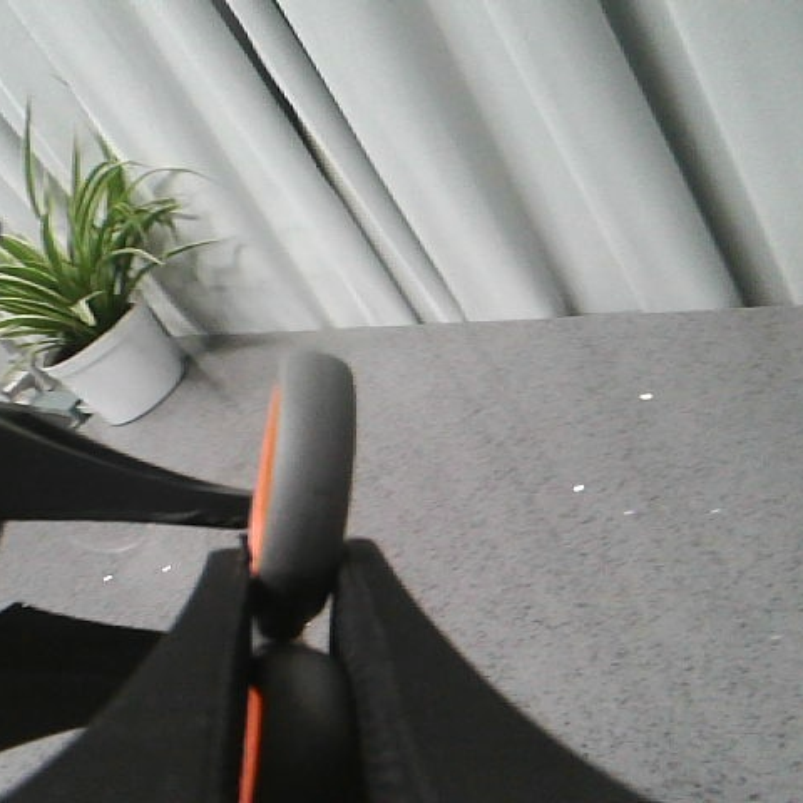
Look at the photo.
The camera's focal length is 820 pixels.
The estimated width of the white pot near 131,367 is 15.0 centimeters.
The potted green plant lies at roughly 110.7 centimeters from the camera.
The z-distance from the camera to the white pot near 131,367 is 112.2 centimeters.
